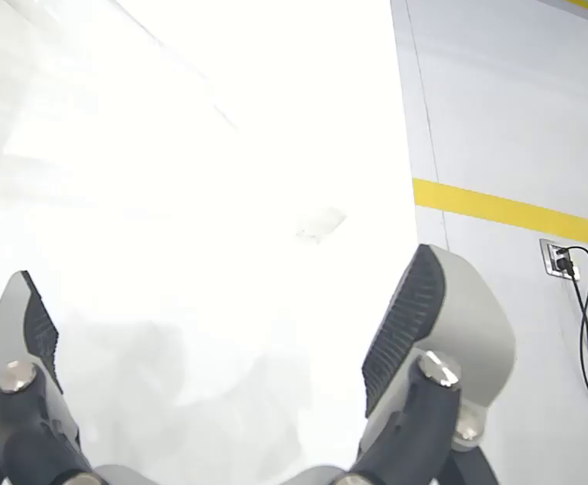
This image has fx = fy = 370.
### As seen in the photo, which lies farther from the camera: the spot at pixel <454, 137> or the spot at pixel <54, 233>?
The spot at pixel <454, 137>

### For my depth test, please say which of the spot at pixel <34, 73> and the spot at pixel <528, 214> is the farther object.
The spot at pixel <528, 214>

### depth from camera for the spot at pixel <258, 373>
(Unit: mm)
193 millimeters

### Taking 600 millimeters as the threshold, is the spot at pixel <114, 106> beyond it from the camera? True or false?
False

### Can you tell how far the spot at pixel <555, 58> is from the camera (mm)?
1692 millimeters

